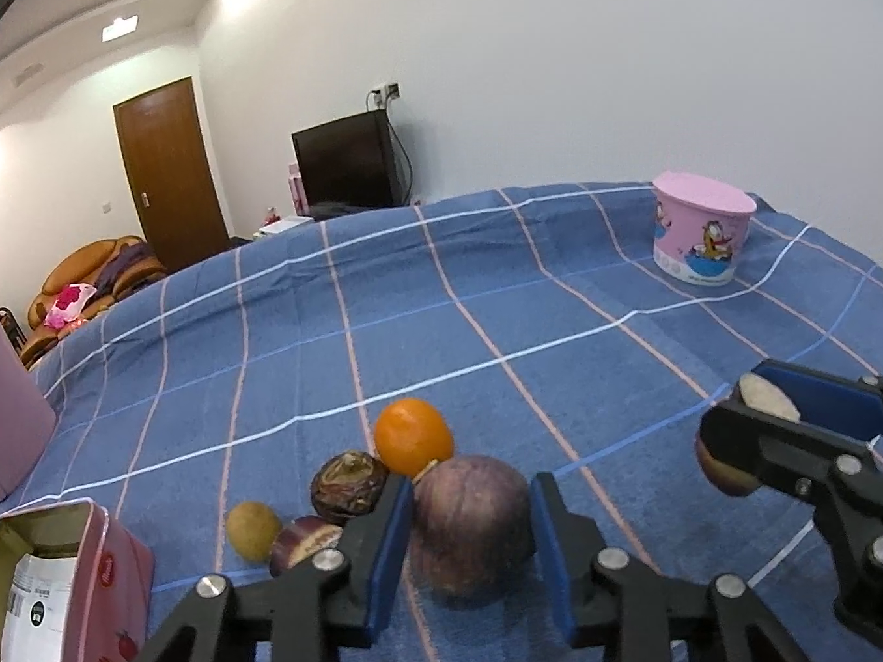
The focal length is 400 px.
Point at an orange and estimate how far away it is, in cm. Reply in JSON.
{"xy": [411, 433], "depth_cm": 16.9}
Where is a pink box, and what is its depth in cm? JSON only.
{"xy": [701, 216], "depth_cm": 27.1}
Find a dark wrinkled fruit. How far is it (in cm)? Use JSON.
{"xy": [346, 486], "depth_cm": 15.7}
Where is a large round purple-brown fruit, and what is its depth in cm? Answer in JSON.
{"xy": [469, 536], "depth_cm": 10.4}
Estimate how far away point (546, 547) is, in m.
0.094
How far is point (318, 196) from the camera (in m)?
1.763
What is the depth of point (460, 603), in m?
0.133
